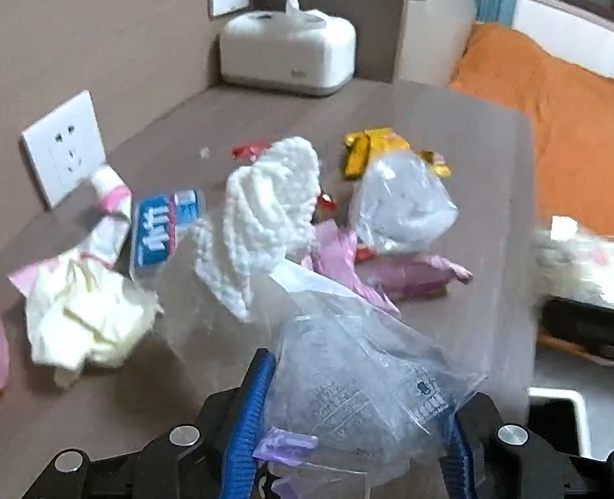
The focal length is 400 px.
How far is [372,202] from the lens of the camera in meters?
0.289

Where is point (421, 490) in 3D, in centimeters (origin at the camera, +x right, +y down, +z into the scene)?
(5.7, 12.4, 17.2)

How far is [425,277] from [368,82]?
15.24 inches

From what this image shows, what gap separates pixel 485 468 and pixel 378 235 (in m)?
0.222

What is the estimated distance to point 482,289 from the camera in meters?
0.270

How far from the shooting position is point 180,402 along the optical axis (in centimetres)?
21.0

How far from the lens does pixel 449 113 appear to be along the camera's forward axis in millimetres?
474

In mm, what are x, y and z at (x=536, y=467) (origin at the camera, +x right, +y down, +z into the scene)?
(44, 42, 60)

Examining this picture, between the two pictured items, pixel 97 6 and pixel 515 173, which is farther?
pixel 515 173

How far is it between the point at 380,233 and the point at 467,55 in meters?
1.518

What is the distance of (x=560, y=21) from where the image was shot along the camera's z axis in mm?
1782

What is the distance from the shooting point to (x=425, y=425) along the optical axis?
91mm

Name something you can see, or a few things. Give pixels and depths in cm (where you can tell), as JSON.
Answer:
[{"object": "white tissue box", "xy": [288, 53], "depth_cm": 45.8}, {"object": "white bin", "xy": [557, 418], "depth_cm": 73.1}, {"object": "clear plastic bag", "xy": [348, 382]}, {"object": "white knitted cloth", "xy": [265, 220], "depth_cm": 13.0}]

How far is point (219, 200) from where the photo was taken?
13.32 inches

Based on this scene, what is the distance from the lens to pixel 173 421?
0.660 feet

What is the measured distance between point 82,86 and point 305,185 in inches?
12.71

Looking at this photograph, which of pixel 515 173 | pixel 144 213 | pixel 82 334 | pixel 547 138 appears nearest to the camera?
pixel 82 334

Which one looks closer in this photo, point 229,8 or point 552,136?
point 229,8
